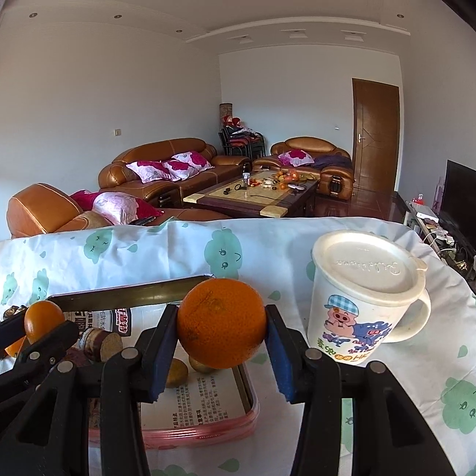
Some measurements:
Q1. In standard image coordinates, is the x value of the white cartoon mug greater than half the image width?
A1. yes

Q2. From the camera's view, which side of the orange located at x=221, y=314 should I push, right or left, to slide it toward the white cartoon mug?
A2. left

